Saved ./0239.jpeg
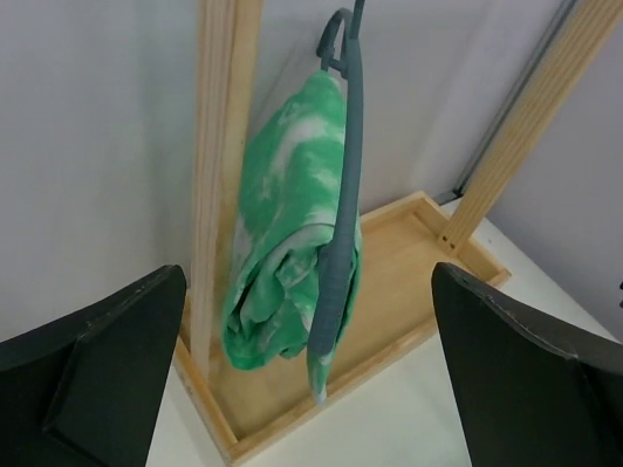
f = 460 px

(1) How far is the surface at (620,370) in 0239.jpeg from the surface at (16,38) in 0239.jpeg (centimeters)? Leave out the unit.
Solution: 41.6
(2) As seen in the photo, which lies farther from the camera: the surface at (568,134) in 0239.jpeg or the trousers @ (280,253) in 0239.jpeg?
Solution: surface at (568,134) in 0239.jpeg
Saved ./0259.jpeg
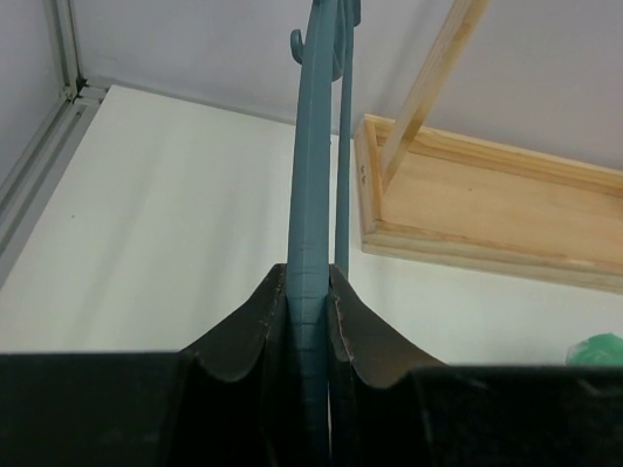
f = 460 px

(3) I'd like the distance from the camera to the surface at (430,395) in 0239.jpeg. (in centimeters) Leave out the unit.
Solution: 69.7
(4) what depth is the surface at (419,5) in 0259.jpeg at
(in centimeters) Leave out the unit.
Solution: 61.8
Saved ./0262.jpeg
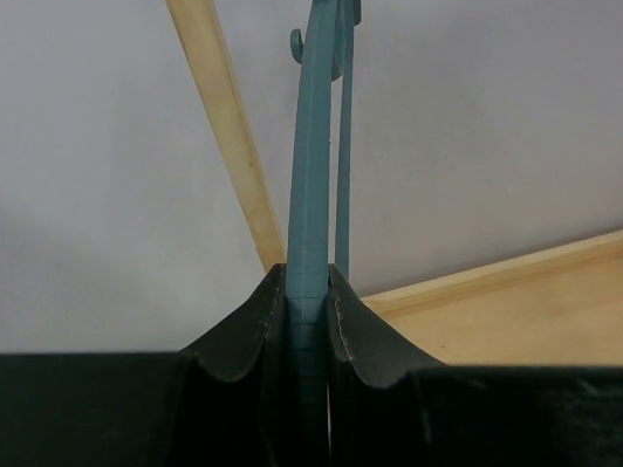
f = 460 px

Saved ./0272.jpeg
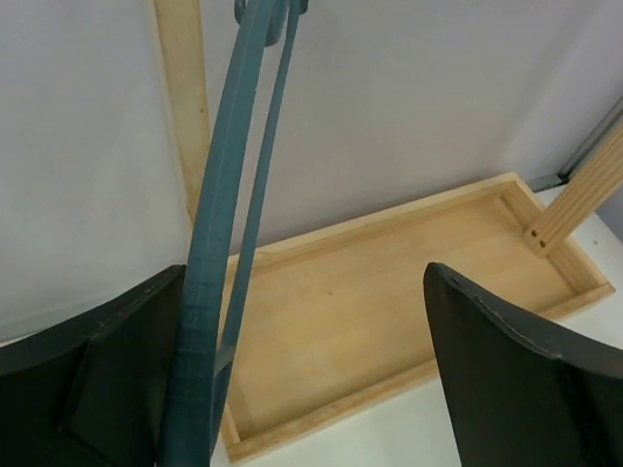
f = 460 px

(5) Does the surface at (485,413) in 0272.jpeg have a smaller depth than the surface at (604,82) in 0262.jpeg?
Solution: yes
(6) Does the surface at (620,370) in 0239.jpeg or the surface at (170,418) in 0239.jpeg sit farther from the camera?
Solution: surface at (170,418) in 0239.jpeg
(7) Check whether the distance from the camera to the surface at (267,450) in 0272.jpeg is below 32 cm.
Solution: no
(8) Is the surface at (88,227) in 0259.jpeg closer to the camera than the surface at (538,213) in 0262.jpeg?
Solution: yes
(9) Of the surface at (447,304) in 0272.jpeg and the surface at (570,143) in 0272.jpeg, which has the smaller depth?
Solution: surface at (447,304) in 0272.jpeg
